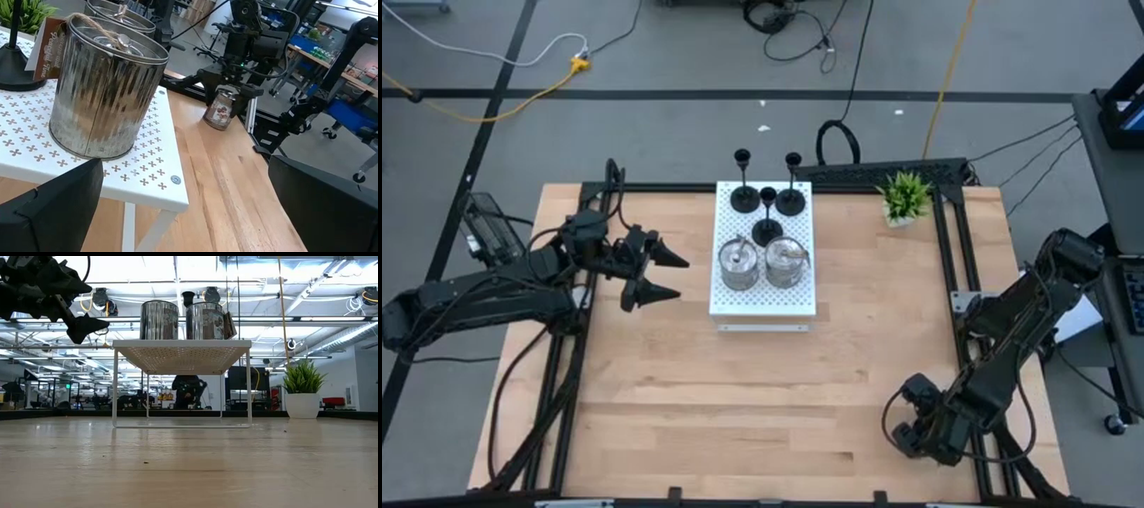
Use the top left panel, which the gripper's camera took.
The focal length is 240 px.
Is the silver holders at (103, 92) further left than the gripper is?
yep
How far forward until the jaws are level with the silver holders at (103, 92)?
57 millimetres
